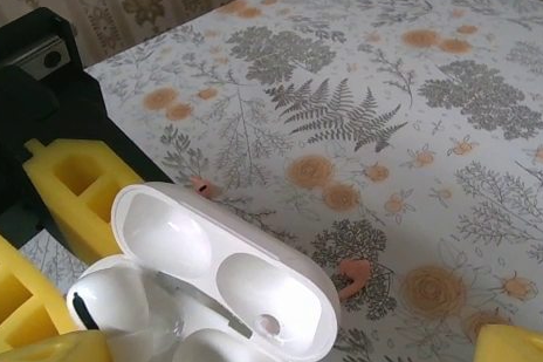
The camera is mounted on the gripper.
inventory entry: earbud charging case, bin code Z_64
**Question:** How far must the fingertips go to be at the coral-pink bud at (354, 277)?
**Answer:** ~22.8 cm

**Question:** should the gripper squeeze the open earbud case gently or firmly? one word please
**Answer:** gently

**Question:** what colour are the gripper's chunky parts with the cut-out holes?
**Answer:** they're yellow.

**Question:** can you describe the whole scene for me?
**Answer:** an open white earbud case sits on a tablecloth printed with grey leaves, ferns and peach flowers. yellow and black gripper parts come in from the left, with another bit of yellow at the bottom right. a couple of small pinkish pieces lie near the case, and a patterned curtain or wall covering shows at the top left.

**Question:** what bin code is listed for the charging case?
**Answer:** the bin code listed is Z_64.

